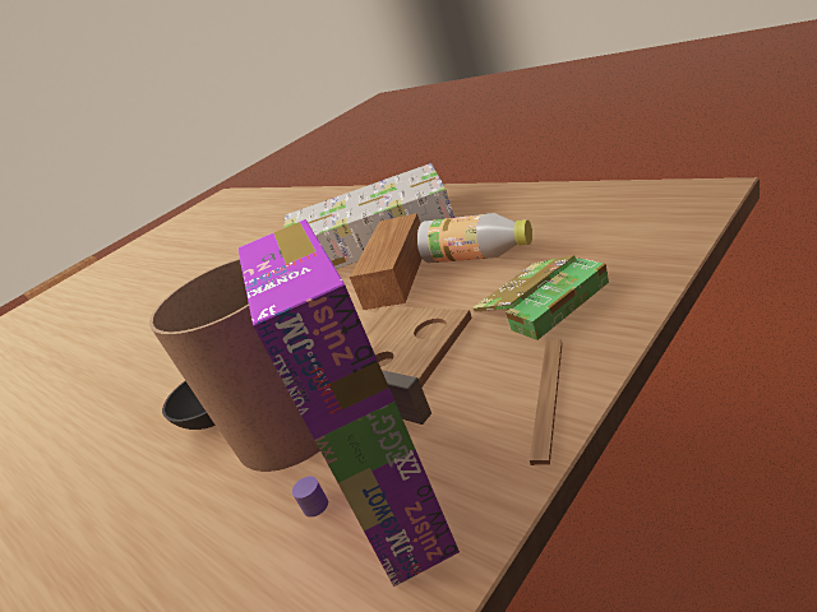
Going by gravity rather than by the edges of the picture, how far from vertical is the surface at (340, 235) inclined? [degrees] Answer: 1°
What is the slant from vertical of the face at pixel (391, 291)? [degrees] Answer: 0°
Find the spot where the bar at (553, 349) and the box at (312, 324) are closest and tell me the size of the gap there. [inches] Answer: 3.1in
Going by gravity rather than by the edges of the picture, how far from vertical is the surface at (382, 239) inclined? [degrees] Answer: 90°
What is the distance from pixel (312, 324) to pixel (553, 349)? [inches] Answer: 12.2in
